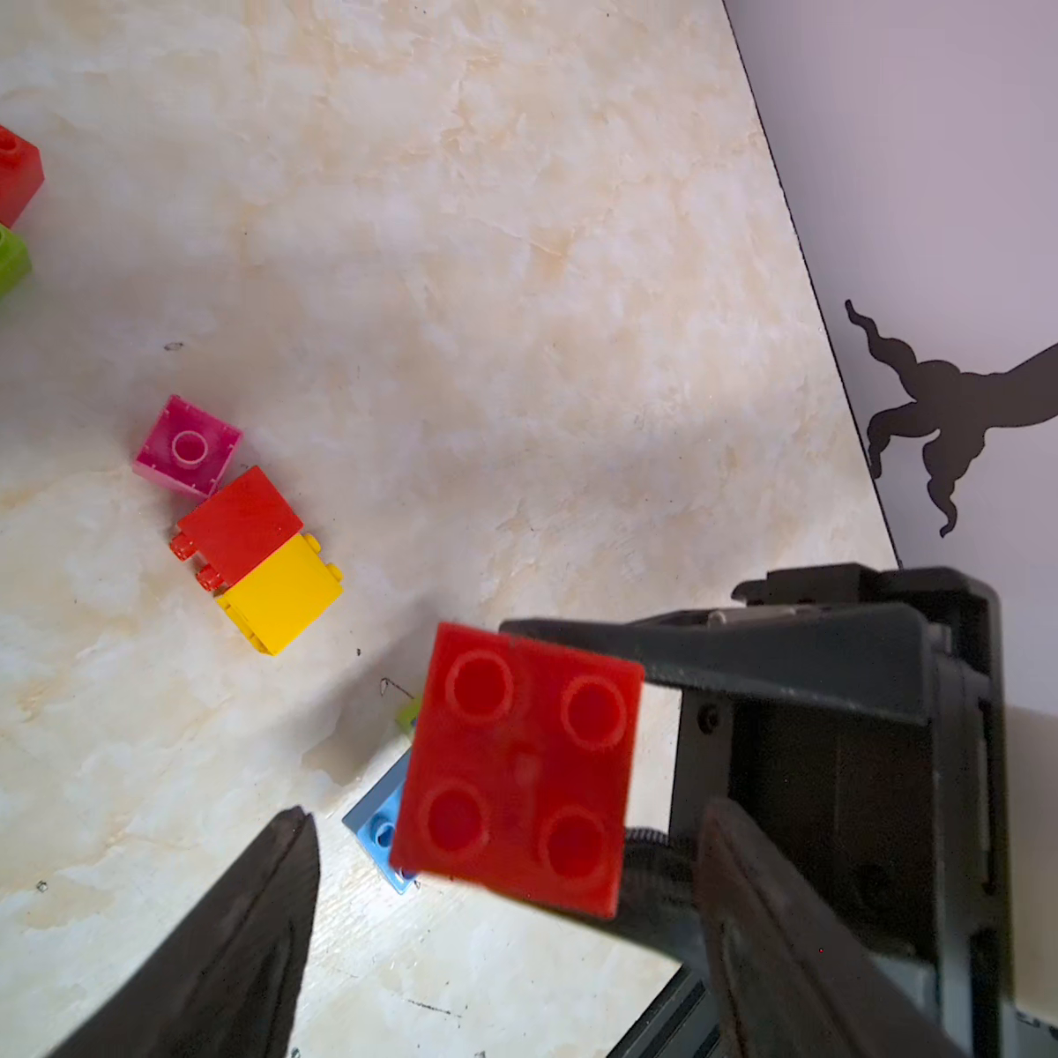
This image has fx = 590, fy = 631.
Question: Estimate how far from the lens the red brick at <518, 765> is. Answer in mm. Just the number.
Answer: 83

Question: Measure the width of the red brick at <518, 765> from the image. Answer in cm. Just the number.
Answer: 3.1

